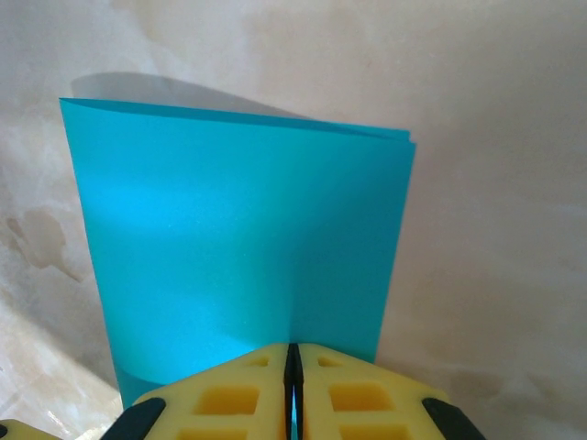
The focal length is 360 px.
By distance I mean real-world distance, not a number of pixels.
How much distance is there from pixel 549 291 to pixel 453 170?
0.086 ft

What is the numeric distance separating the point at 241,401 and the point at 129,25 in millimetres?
88

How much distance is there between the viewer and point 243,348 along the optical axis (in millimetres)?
101

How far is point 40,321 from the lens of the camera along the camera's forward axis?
16.2cm

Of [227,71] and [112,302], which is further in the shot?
[112,302]

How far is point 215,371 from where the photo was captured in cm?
7.3

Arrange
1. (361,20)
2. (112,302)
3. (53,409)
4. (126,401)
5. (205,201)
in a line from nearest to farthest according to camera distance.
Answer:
(361,20), (205,201), (112,302), (126,401), (53,409)

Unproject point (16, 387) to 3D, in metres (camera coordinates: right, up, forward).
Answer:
(-0.160, -0.095, 0.207)

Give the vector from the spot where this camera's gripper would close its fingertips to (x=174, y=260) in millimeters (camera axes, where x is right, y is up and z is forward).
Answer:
(-34, 25, 7)

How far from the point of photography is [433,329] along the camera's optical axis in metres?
0.073

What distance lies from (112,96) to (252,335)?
7.4cm

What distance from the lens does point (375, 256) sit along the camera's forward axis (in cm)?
7.3

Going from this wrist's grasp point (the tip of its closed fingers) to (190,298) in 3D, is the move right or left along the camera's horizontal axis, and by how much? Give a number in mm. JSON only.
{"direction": "left", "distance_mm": 30}

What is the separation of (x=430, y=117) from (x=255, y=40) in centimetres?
3.7

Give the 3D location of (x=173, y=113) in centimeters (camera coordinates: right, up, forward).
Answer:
(-2.8, 2.6, 8.5)

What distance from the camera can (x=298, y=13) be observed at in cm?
6.6

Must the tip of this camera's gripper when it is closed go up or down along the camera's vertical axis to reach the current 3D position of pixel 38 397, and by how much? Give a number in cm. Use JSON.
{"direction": "down", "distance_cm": 6.0}

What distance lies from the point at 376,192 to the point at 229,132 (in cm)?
3.4

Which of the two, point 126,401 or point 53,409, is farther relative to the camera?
point 53,409

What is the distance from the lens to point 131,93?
0.092m

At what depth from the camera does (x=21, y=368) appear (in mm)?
193

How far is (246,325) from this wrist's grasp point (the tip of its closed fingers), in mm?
16

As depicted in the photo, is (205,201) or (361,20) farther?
(205,201)

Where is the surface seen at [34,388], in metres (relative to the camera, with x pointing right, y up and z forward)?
(-0.141, -0.089, 0.194)

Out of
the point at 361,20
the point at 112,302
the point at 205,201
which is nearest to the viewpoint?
the point at 361,20

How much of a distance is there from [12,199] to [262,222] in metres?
0.117

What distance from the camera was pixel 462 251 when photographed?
66mm
